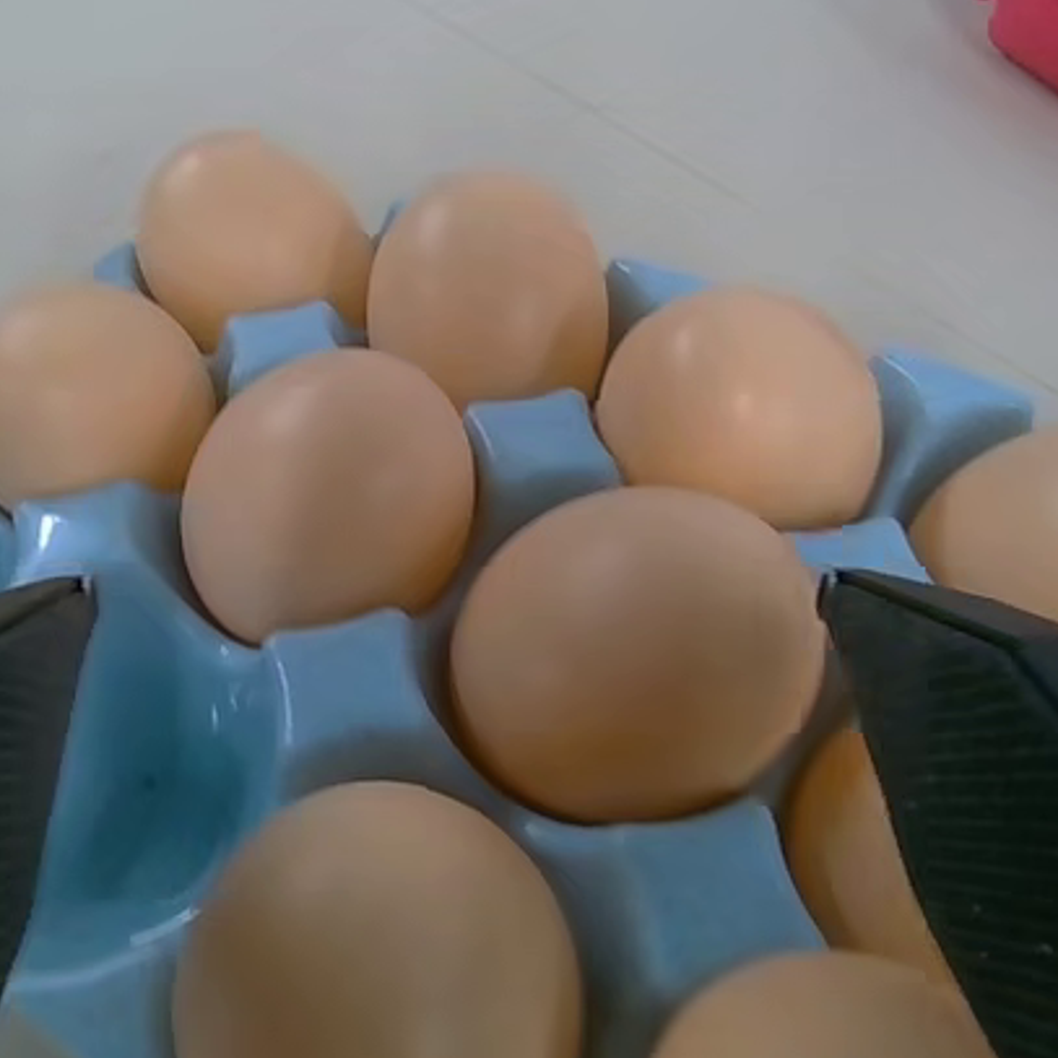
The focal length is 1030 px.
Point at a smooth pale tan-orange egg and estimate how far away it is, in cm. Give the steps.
Location: (378, 991)
Endpoints: (180, 965), (575, 965)
Span in the image = 575 - 180 = 395 px
Actual span ≈ 3.8 cm
Depth = focal length · actual span / span in the image = 1030 · 3.8 / 395 = 9.9 cm
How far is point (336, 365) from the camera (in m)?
0.149
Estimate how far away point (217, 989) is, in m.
0.095
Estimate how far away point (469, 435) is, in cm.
15.4
